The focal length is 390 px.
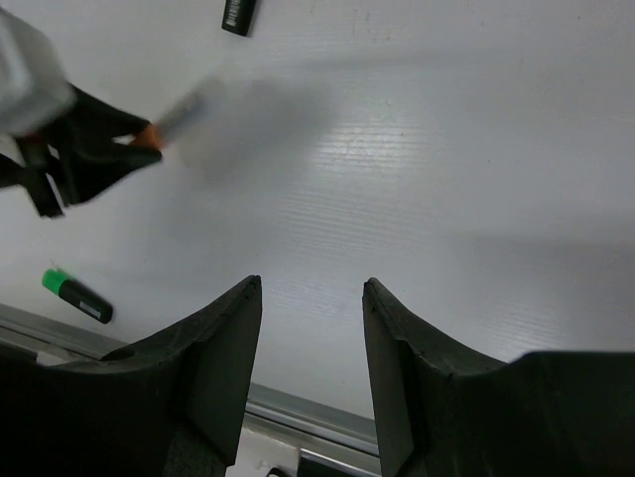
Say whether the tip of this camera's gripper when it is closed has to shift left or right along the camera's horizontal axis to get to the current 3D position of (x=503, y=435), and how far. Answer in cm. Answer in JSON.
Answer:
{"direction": "right", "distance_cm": 2.4}

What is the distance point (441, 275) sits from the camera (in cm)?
30.1

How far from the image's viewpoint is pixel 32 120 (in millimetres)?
203

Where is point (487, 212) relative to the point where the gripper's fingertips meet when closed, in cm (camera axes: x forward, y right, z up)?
(13.1, 12.2, 3.6)

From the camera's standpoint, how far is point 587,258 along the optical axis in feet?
0.853

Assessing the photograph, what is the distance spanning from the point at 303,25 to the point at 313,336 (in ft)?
0.866

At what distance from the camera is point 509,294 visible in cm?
28.4

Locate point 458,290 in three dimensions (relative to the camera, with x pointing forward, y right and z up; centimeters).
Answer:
(29.8, 10.2, -4.2)

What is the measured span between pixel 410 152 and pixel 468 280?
10.6cm

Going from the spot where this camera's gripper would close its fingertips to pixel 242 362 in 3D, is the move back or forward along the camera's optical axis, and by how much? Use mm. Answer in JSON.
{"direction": "back", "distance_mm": 32}

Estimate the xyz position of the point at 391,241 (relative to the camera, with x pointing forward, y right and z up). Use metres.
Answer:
(0.312, 0.052, -0.005)

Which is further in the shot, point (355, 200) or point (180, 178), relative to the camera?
point (180, 178)

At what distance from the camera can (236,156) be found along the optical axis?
1.160 ft

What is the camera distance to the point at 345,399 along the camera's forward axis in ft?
1.171

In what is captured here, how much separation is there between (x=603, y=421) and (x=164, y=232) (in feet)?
1.383

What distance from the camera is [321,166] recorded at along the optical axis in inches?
12.72

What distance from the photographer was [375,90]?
11.61 inches

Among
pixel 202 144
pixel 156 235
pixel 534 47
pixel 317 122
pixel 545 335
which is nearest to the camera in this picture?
pixel 534 47

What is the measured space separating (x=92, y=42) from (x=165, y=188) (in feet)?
0.557

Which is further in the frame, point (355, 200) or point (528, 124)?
point (355, 200)

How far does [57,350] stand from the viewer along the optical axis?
51.0cm

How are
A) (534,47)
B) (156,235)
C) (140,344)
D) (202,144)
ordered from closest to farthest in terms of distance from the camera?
(140,344)
(534,47)
(202,144)
(156,235)

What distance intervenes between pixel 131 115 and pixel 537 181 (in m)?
0.315

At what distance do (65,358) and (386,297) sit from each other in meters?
0.539

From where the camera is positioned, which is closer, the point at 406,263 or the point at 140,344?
the point at 140,344

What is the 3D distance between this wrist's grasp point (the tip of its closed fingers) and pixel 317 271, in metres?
0.194

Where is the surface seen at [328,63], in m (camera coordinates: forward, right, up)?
(0.305, 0.002, 0.135)
